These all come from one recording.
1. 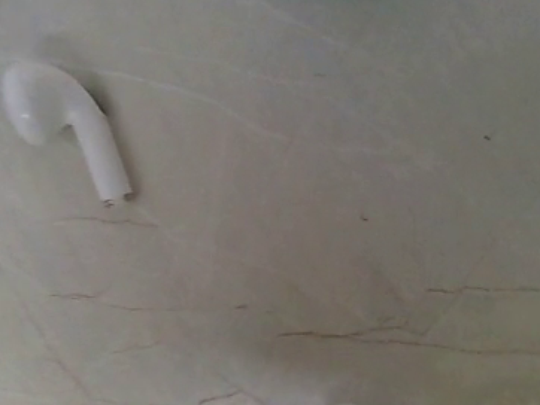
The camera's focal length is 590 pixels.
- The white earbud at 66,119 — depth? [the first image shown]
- Maybe 11.2 centimeters.
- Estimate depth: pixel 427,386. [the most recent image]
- 9.9 centimeters, roughly.
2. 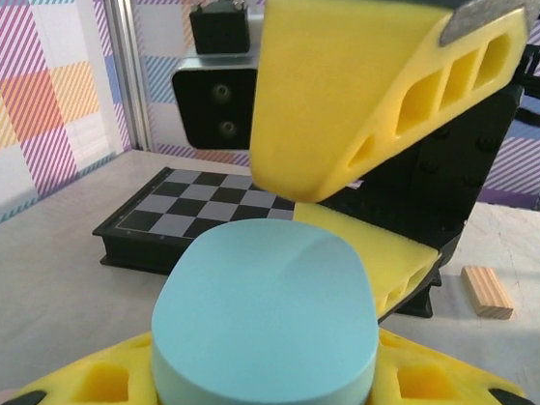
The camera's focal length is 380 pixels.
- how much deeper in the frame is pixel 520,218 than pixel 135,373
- Looks like 45.3 centimeters.
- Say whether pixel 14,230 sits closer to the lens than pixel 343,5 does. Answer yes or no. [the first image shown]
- no
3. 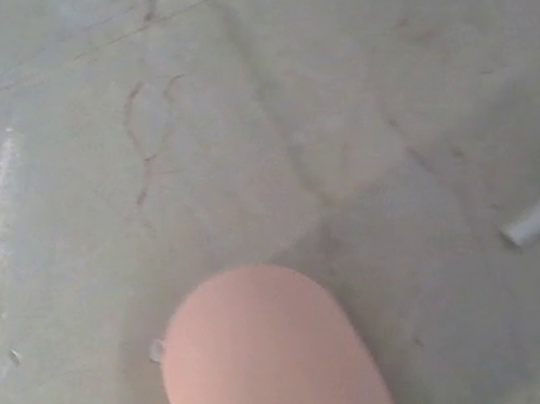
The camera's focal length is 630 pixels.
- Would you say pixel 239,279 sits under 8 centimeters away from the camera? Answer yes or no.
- no
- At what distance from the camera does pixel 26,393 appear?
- 14.4 centimeters.
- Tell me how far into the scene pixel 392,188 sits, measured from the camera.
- That's 15.9 centimeters.
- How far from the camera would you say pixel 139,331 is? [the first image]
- It's roughly 11.9 centimeters from the lens.
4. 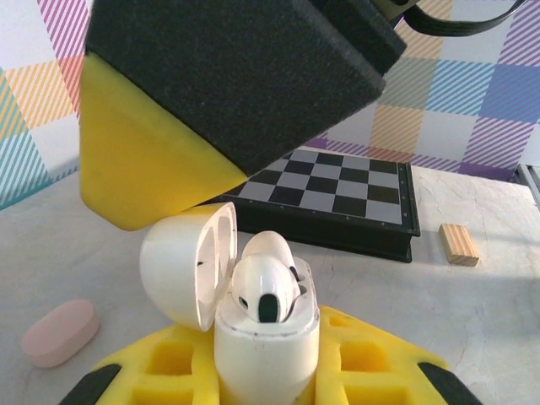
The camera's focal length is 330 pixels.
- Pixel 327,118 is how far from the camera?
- Somewhere near 6.2 centimeters.
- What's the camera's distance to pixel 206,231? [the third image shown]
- Around 15.6 centimeters.
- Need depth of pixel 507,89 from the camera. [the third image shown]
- I'd estimate 16.7 centimeters.
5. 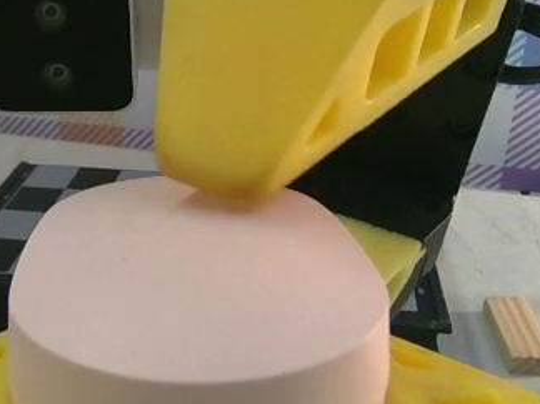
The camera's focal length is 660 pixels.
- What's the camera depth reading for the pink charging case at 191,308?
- Approximately 6.1 centimeters.
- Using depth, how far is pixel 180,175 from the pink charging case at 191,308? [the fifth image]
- Best guess: 2.3 centimeters.
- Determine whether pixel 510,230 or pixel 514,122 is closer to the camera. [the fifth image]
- Pixel 510,230 sits closer.
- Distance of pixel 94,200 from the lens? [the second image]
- 55.7 centimeters or so.
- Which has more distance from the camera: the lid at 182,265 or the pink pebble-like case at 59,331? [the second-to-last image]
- The pink pebble-like case, it's more distant.
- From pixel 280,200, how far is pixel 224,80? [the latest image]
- It comes to 1.8 centimeters.
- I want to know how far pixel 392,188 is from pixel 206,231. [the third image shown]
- They're about 4.8 centimeters apart.
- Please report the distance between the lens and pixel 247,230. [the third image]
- About 15.6 centimeters from the camera.
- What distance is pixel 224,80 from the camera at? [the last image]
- That's 7.8 centimeters.
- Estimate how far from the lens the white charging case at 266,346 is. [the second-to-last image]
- It's about 5.4 centimeters away.
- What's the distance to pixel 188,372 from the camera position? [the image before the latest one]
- 6.9 centimeters or so.
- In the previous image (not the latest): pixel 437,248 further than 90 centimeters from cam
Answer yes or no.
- no
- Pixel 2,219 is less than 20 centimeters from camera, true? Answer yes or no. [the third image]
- yes
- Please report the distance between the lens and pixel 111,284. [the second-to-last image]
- Approximately 35.4 centimeters.
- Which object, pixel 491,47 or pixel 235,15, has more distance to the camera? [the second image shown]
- Pixel 235,15, I'd say.
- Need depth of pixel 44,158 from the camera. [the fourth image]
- That's 54.6 centimeters.
